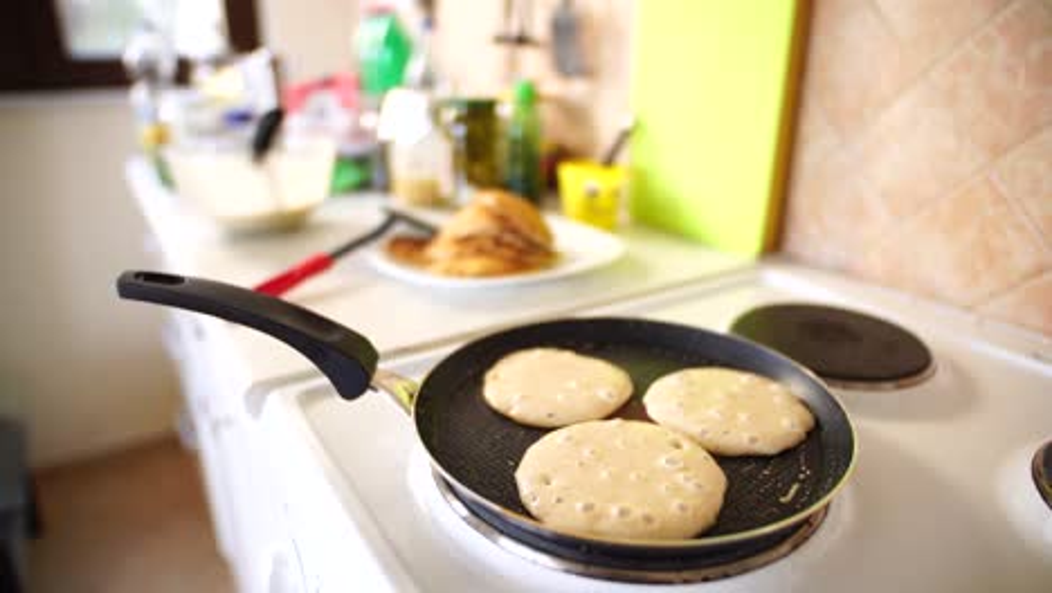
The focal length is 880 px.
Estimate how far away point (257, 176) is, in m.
1.098
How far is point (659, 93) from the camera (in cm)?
104.0
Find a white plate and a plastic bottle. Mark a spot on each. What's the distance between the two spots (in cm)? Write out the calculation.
White plate: at (567, 245), depth ≈ 98.7 cm
Plastic bottle: at (524, 144), depth ≈ 115.9 cm
Gap in the image plane ≈ 15.1 cm
Depth gap = 115.9 - 98.7 = 17.2 cm
Total distance = sqrt(gap in the image plane^2 + depth gap^2) = sqrt(15.1^2 + 17.2^2) = 22.9 cm
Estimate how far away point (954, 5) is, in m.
0.775
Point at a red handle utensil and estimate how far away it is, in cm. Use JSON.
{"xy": [333, 254], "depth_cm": 93.3}
